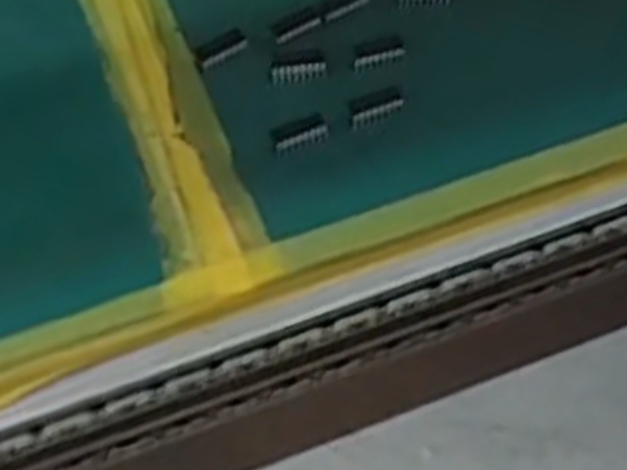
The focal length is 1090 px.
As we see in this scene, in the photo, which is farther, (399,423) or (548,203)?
(399,423)

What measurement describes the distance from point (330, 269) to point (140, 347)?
0.063 metres

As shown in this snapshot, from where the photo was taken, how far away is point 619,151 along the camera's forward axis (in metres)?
0.363

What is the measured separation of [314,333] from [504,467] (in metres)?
0.125

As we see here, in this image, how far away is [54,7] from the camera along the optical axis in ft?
1.392

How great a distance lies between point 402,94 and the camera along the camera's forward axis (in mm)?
382

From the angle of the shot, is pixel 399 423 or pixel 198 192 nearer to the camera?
pixel 198 192

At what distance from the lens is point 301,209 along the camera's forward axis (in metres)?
0.361

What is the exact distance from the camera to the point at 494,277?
0.366 metres

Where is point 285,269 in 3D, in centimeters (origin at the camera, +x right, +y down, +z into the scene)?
(-0.9, 1.1, 34.6)

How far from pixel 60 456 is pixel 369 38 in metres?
0.180

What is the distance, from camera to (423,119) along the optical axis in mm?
378

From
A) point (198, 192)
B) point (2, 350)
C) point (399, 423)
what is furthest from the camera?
point (399, 423)

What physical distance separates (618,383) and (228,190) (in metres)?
0.187

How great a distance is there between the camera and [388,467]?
17.01 inches

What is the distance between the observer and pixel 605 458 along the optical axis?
0.432 metres

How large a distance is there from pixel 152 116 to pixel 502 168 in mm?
124

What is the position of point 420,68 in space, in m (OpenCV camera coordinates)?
(0.038, -0.059, 0.391)

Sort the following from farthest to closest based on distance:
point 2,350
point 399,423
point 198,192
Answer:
point 399,423, point 198,192, point 2,350

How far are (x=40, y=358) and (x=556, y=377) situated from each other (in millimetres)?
214

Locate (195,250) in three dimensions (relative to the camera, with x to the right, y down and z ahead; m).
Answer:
(-0.037, 0.005, 0.354)

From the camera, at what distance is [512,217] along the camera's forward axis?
0.357 meters
